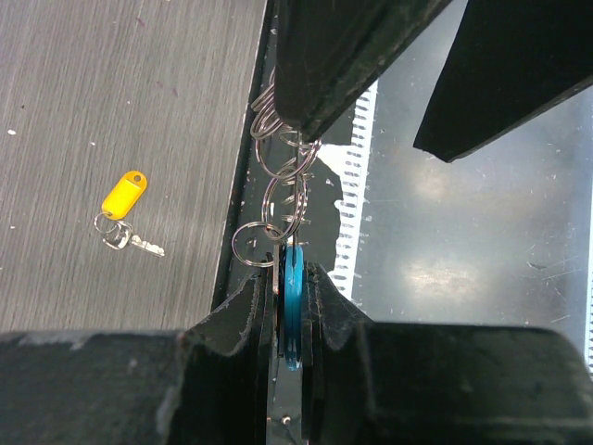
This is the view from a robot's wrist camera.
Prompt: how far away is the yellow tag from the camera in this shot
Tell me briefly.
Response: I'd estimate 0.322 metres.

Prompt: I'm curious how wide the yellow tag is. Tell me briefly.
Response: Looks like 0.022 metres.

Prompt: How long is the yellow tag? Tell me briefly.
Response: I'd say 0.048 metres.

